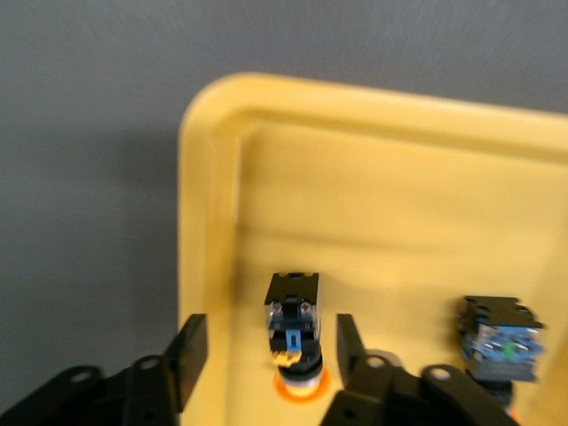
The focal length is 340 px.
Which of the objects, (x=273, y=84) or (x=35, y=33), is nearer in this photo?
(x=273, y=84)

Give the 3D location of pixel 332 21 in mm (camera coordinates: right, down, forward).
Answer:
(23, -95, 169)

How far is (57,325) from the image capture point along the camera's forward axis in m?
0.262

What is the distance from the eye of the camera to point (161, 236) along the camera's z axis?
22.4cm

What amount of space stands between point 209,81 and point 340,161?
0.276 feet

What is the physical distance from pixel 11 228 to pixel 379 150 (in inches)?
9.80

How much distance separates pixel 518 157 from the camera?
180 millimetres

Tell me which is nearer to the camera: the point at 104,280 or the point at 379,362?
the point at 379,362

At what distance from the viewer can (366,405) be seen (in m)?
0.086

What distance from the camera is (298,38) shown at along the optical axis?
17.3cm

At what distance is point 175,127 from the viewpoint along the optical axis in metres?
0.197

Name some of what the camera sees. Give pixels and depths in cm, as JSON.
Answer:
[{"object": "yellow button", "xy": [293, 332], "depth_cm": 19.1}]

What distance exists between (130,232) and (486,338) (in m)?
0.226

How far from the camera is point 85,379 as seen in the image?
0.104 m

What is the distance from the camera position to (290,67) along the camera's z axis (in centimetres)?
17.9

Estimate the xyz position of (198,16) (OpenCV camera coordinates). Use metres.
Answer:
(-0.045, -0.102, 0.175)

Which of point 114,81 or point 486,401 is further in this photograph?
point 114,81

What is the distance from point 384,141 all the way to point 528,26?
0.270 feet
